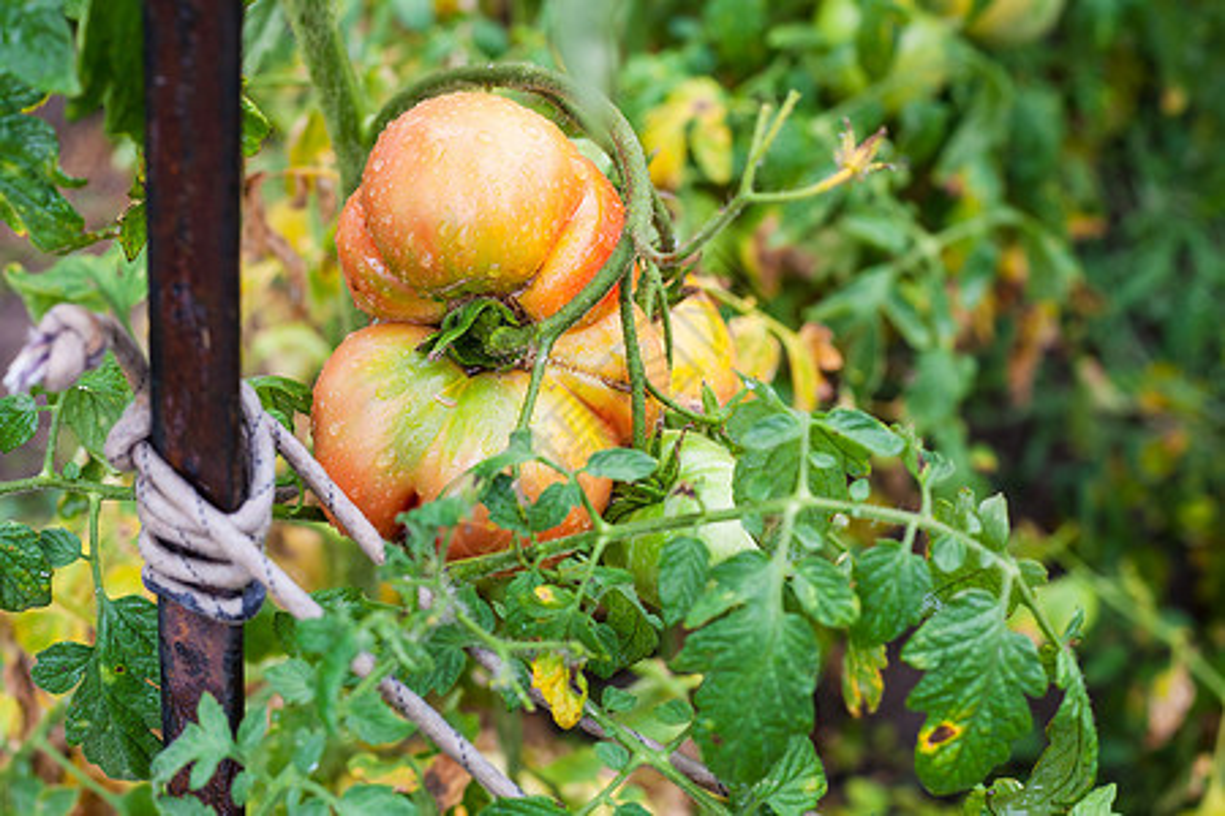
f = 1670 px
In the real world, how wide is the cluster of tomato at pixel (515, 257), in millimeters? Measured across, the cluster of tomato at pixel (515, 257) comes to 123 mm.
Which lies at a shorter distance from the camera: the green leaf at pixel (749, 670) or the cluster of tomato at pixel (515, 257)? Of the green leaf at pixel (749, 670) and the cluster of tomato at pixel (515, 257), the shallower in depth is the green leaf.
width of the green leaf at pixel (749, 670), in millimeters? The span of the green leaf at pixel (749, 670) from edge to edge is 32 mm.
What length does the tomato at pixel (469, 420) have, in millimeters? Based on the photo, the length of the tomato at pixel (469, 420) is estimated at 98 mm.
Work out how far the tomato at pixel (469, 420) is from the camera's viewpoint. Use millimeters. As far as I can tell, the tomato at pixel (469, 420) is 455 mm from the camera.
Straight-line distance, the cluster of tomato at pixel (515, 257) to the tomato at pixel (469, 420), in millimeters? The estimated distance from the tomato at pixel (469, 420) to the cluster of tomato at pixel (515, 257) is 46 mm.
